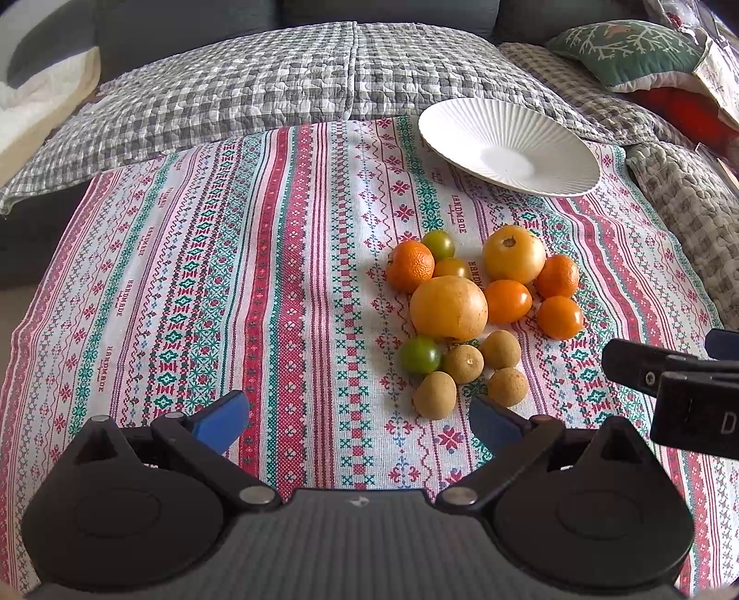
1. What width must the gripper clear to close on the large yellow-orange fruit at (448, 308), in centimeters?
5.0 centimeters
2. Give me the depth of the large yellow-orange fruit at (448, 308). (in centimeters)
20.3 centimeters
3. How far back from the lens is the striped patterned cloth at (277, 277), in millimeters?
264 millimeters
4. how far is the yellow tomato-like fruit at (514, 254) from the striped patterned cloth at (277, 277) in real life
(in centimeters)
18.1 centimeters
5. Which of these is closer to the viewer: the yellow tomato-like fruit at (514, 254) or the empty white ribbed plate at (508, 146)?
the yellow tomato-like fruit
